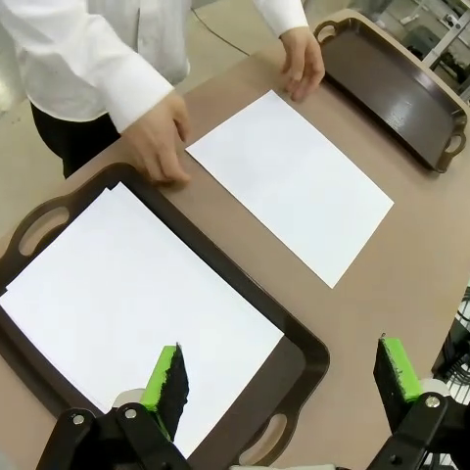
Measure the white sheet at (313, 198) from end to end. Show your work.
True size ≈ 29.6 cm
Edges: (229, 119), (363, 245)
Size in the image = √((363 − 229)² + (245 − 119)²) = 184 px
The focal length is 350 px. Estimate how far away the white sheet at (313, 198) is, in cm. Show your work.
Distance = focal length × true size / size in the image = 350 × 29.6 / 184 = 56.3 cm
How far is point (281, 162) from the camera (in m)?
0.545
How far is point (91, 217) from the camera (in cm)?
42.0
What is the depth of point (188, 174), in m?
0.487
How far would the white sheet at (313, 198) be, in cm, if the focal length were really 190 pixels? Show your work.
Distance = focal length × true size / size in the image = 190 × 29.6 / 184 = 30.6 cm
